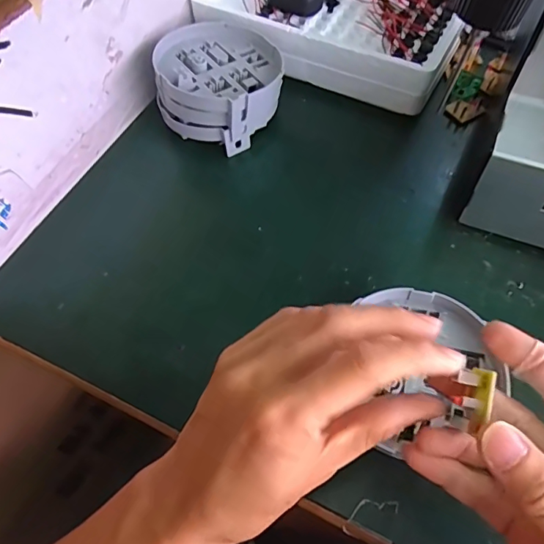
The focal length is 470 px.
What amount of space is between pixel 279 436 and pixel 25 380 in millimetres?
421

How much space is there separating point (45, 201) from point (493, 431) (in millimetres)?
342

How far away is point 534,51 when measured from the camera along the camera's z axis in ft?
0.955

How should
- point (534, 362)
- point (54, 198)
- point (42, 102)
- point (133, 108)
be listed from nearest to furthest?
point (534, 362) < point (42, 102) < point (54, 198) < point (133, 108)

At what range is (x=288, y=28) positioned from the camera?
1.349 ft

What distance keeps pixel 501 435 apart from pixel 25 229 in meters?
0.342

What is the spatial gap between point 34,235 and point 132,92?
0.151 m

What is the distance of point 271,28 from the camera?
0.412m

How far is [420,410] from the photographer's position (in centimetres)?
21.0

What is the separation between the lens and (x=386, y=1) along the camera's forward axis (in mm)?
435

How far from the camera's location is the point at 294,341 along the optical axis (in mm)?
199

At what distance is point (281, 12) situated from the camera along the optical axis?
441 mm

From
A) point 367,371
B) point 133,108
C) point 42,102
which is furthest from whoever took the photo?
point 133,108

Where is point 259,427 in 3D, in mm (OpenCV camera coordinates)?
(-5, 60, 181)

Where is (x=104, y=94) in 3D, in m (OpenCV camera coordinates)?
(-0.137, -0.145, 0.386)

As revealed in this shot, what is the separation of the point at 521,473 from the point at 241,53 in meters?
0.376

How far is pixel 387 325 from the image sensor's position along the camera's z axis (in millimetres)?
202

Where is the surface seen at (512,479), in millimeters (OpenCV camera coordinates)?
(94, 80, 183)

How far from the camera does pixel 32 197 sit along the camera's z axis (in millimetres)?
355

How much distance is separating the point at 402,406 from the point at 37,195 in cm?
30.3

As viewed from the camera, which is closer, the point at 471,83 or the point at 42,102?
the point at 42,102

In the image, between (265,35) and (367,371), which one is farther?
(265,35)

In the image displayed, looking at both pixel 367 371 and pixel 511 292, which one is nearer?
pixel 367 371
